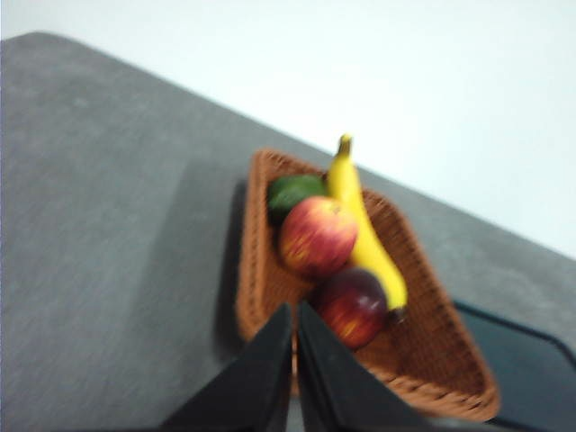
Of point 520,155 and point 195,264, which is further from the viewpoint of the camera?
point 520,155

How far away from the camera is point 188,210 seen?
403 millimetres

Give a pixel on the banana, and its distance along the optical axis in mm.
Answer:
(364, 234), 415 mm

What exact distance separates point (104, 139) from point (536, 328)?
592 millimetres

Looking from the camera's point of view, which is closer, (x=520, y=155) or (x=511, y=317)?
(x=511, y=317)

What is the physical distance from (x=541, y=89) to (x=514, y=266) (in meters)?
0.319

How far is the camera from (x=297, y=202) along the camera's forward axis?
15.91 inches

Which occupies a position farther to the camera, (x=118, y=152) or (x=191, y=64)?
(x=191, y=64)

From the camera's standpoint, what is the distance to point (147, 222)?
0.358 metres

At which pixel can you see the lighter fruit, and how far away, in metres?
[317, 236], 0.350 metres

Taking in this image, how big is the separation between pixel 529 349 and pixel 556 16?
0.531 metres

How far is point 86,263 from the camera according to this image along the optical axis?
11.47 inches

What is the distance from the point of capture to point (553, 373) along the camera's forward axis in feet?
1.549

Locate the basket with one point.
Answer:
(262, 298)

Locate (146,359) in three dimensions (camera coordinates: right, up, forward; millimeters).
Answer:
(-91, -88, 253)

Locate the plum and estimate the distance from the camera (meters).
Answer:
(351, 307), 0.296 meters

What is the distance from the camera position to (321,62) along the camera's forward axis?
674 millimetres

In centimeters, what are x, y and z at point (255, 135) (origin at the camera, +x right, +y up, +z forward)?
(-6.5, 13.2, 66.3)

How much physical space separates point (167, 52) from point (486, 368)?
615 mm

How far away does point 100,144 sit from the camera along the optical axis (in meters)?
0.426

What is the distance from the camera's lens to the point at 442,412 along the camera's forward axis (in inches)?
10.02
